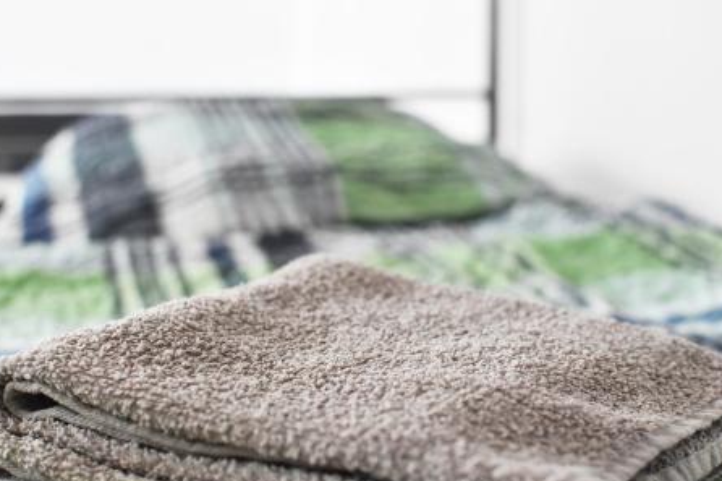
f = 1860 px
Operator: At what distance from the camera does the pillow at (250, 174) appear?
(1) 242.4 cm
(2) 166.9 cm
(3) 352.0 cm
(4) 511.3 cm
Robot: 1
